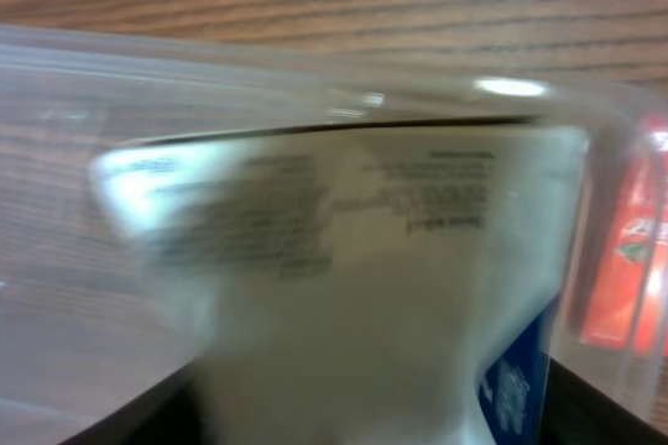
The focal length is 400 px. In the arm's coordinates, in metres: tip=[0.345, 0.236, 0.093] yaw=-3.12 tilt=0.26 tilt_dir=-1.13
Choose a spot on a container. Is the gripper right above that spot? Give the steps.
Container: pixel (82, 93)
Going straight down, the gripper lands at: (392, 254)
Error right in the picture ≈ -0.157 m
Error up in the picture ≈ 0.077 m
Picture right, in the arm's axes = (cos(yaw), sin(yaw)) = (cos(-3.12), sin(-3.12)) = (-1.000, -0.022)
Picture up, in the arm's axes = (-sin(yaw), cos(yaw)) = (0.022, -1.000)
Move = error right × picture right + error up × picture up = -0.157 × (-1.000, -0.022) + 0.077 × (0.022, -1.000) = (0.159, -0.074) m
New position = tip + move = (0.345, 0.236) + (0.159, -0.074) = (0.504, 0.162) m
Length of the move = √(0.159² + (-0.074)²) = 0.175 m
Lined up (within 0.02 m)? 0.175 ≥ 0.02, so no
